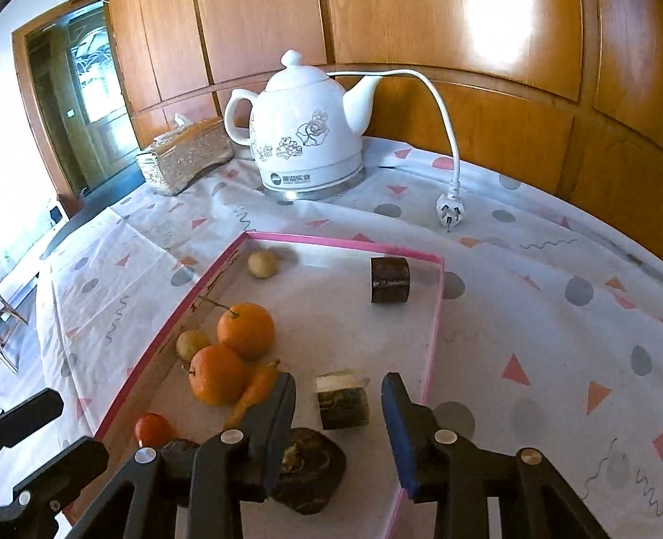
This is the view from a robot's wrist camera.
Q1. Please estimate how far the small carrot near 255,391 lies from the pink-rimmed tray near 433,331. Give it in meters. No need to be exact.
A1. 0.12 meters

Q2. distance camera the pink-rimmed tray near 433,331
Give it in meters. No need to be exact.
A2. 0.17 meters

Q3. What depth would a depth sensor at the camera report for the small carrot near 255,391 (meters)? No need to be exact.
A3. 0.16 meters

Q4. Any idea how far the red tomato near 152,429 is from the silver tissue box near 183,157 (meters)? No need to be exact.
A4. 0.47 meters

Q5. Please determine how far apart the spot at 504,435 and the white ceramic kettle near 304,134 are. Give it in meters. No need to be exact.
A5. 0.34 meters

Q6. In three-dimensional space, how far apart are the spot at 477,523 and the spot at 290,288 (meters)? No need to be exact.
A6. 0.22 meters

